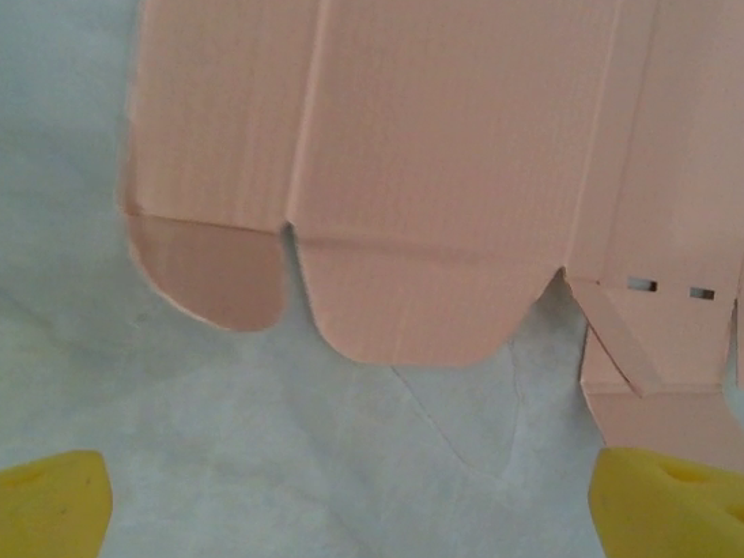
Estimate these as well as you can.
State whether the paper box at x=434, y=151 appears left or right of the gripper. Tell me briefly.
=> Easy: right.
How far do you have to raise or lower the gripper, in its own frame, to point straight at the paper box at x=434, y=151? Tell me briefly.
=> Go 35 mm up.
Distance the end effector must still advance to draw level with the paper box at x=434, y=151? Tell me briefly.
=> That'd be 95 mm.
